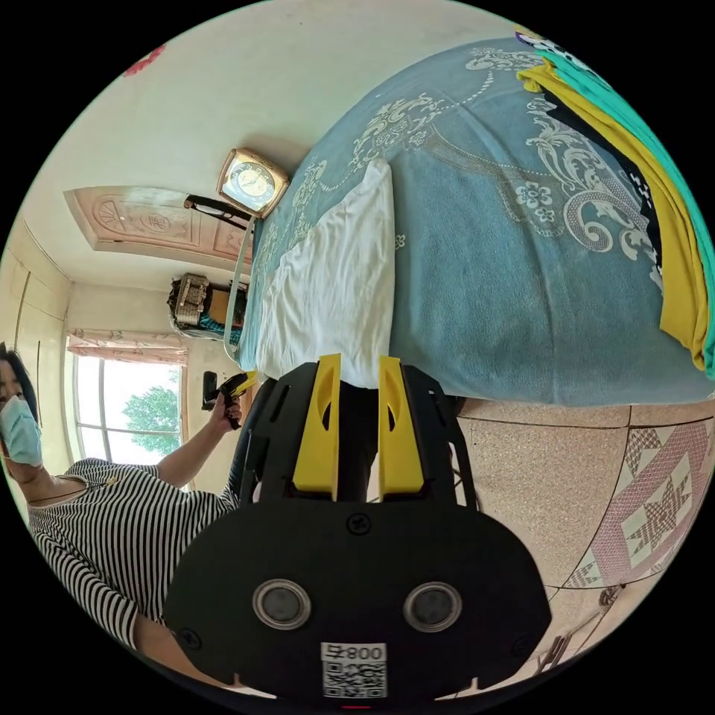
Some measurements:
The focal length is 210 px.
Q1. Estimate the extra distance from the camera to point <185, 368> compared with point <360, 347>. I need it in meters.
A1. 1.960

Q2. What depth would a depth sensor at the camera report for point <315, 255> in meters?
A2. 0.419

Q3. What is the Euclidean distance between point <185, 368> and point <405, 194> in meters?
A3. 3.123

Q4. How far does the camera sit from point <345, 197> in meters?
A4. 0.355

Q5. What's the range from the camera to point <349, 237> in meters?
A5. 0.314

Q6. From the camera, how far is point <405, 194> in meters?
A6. 0.240

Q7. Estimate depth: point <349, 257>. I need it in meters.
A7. 0.307

